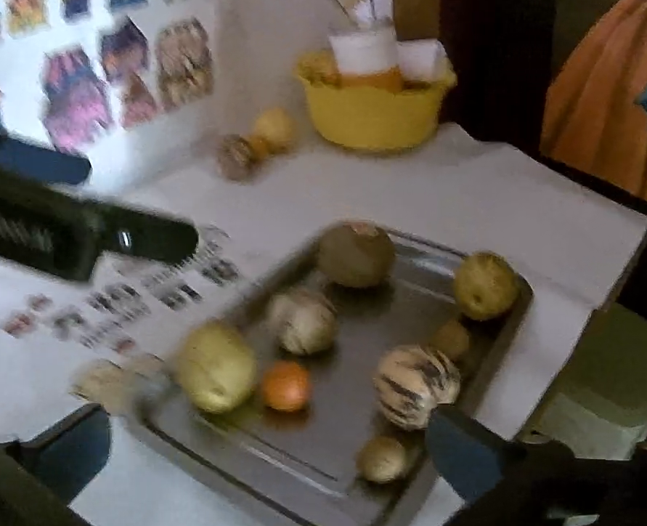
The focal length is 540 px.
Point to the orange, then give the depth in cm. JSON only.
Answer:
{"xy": [285, 386], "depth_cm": 33.6}

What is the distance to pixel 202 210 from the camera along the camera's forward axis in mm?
567

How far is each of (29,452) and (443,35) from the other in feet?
2.459

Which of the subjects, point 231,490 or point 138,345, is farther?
point 138,345

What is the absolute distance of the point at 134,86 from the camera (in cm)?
54.2

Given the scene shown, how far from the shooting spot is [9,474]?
6.8 centimetres

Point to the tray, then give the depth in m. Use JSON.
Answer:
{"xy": [335, 433], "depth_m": 0.335}

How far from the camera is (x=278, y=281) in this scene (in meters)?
0.450

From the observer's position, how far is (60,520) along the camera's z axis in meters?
0.059

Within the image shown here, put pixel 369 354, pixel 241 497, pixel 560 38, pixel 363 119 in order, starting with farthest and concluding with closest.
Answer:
pixel 560 38 → pixel 363 119 → pixel 369 354 → pixel 241 497

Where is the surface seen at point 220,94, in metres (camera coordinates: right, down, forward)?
(-0.124, -0.208, 0.638)

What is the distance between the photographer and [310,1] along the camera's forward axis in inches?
26.94

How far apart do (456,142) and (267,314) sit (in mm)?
411

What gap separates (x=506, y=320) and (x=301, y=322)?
158 millimetres

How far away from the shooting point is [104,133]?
21.23 inches

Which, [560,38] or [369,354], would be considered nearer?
[369,354]

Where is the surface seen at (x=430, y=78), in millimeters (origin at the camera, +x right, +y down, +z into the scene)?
(140, -234, 654)

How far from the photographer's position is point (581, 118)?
808 mm

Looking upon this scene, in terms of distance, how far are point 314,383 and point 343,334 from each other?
0.055 m
